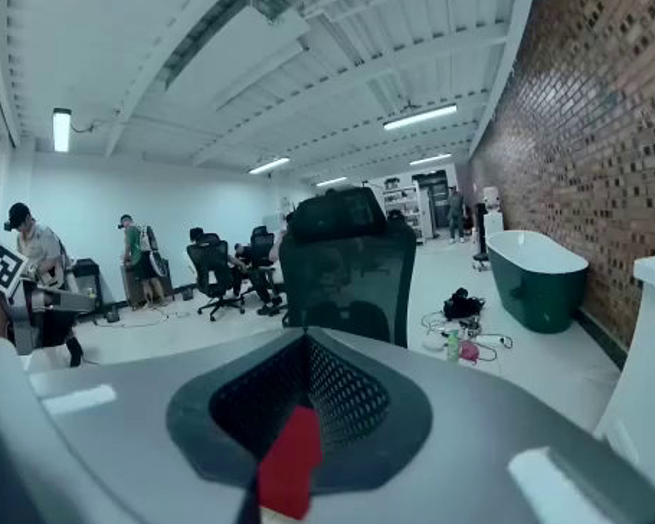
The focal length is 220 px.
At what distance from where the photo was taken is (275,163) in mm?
4299

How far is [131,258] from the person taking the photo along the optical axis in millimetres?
2782

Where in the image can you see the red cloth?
[288, 464]

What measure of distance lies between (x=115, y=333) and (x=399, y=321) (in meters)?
3.182

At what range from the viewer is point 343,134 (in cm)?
388.7

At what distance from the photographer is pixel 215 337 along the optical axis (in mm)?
2030

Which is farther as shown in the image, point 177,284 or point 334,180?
point 334,180

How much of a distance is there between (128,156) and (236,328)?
371.0 cm

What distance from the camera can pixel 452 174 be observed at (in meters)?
4.046

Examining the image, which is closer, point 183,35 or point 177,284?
point 183,35

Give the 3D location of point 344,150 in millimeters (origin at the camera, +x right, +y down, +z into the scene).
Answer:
(412, -2428, 4381)

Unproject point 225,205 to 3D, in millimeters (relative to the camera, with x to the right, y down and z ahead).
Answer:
(-2231, -1199, 4328)

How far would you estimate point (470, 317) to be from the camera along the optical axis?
5.265 feet

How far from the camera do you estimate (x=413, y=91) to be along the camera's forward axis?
2829 mm

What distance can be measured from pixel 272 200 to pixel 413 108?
3785 millimetres

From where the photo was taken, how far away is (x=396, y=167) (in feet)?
14.064

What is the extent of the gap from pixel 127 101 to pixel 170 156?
1.853m

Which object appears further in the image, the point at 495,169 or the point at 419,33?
the point at 495,169
